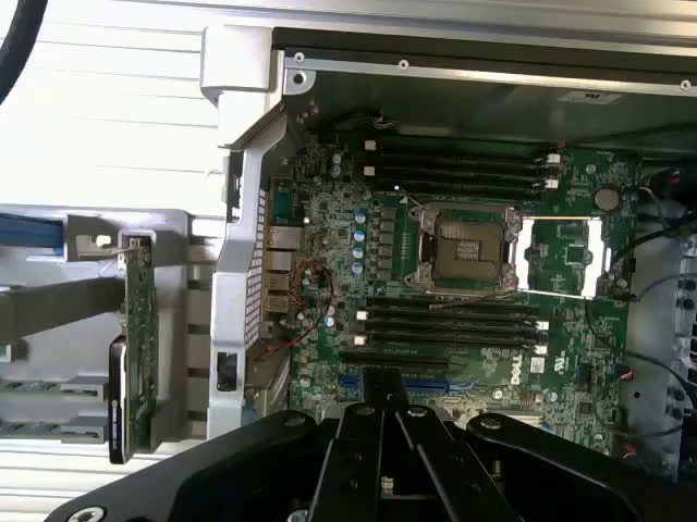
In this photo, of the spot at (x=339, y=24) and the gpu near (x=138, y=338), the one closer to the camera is the gpu near (x=138, y=338).
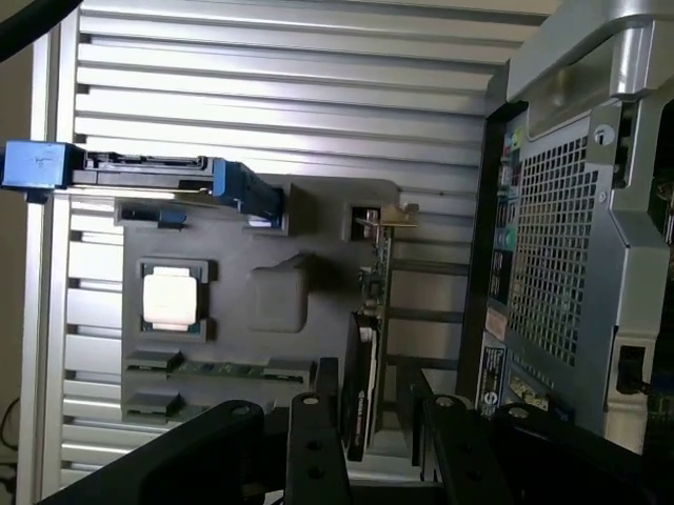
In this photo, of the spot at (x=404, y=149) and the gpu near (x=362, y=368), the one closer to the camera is the gpu near (x=362, y=368).
